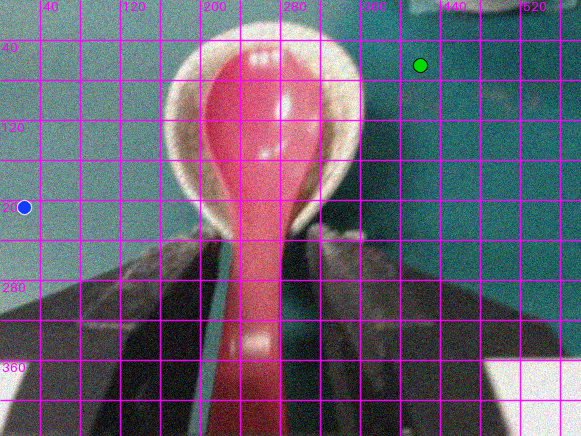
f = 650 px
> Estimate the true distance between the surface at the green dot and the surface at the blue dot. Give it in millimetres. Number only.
151
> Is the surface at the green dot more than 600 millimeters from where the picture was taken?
No
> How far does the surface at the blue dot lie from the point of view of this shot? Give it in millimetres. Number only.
218
